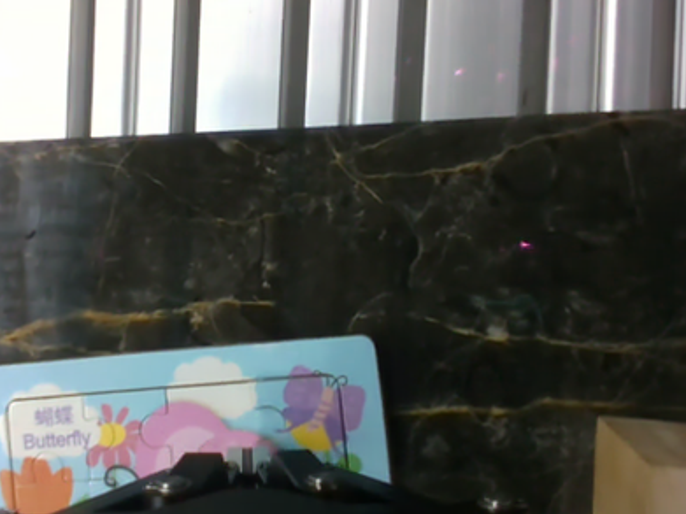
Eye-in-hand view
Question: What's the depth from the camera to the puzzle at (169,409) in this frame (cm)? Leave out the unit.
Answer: 27.3

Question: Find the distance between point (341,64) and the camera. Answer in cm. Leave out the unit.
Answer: 27.4

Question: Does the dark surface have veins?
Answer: Yes, it has golden and pale veins running across it.

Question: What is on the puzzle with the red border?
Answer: The puzzle's border is light blue, not red.

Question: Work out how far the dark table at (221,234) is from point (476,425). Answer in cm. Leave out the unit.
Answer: 10.7

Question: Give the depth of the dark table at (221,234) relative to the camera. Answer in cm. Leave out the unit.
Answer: 27.6

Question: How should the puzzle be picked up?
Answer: Keep it level and grip it by the outer border so the pieces don't fall out.

